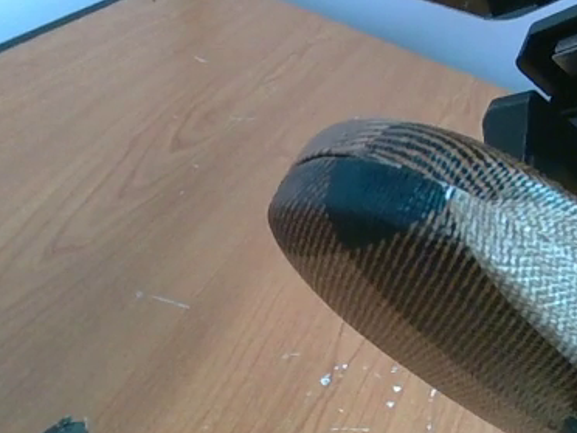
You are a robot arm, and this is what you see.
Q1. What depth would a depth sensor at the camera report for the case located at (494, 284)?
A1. 7.2 cm.

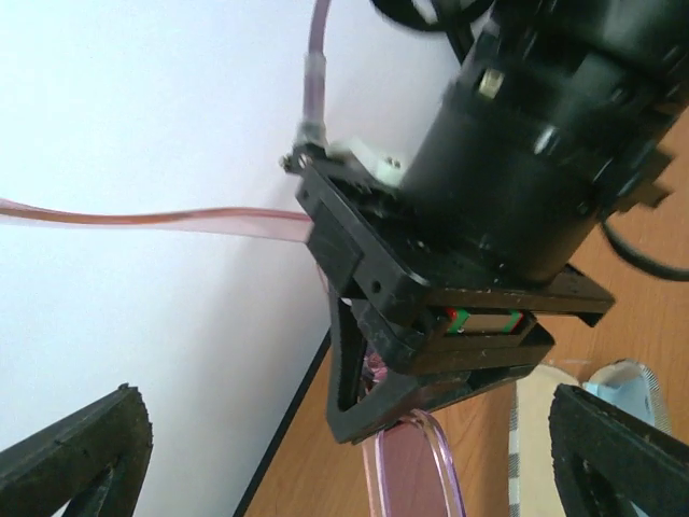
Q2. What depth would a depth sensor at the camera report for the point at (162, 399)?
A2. 42.4 cm.

